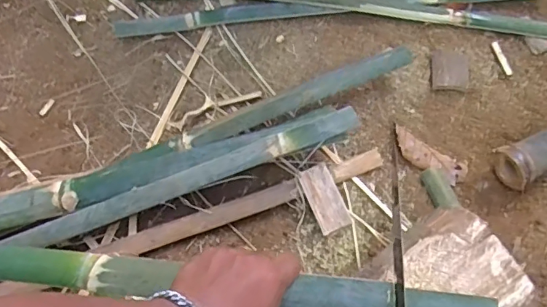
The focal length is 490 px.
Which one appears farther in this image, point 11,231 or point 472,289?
point 11,231

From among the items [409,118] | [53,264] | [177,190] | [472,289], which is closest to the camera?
[472,289]

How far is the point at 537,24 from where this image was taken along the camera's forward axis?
2.417ft

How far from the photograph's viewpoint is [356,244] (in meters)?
0.606

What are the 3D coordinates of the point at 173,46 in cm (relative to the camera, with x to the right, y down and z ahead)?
(-15.4, -16.3, 74.6)

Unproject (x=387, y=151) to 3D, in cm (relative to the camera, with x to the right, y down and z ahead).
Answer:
(15.2, -0.2, 65.0)

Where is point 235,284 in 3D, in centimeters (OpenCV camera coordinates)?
(-3.3, 11.5, 42.7)

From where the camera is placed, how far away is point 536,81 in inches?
27.63

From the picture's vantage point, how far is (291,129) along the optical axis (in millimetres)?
599

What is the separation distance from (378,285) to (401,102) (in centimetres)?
32.4

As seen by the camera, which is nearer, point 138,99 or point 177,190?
point 177,190

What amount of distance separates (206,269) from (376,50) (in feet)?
1.442

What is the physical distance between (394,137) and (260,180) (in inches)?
7.45

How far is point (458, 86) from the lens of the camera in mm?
683

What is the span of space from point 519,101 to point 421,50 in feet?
0.503

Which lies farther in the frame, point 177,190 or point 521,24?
point 521,24

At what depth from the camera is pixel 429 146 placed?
0.653 m

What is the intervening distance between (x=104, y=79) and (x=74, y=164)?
138mm

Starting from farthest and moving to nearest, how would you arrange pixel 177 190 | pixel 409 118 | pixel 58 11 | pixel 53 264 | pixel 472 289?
pixel 58 11 → pixel 409 118 → pixel 177 190 → pixel 53 264 → pixel 472 289

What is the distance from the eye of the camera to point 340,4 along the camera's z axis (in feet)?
2.448

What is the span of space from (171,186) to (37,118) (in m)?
0.254

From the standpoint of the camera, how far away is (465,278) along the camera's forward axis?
45.3 centimetres

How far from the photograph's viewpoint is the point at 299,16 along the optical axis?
0.753m
